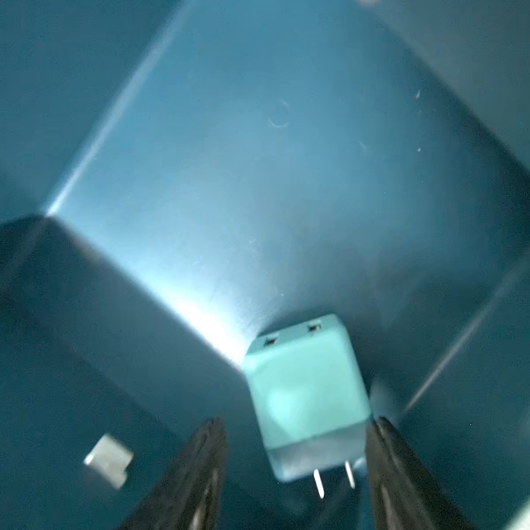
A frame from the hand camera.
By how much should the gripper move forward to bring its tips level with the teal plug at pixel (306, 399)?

0.5 in

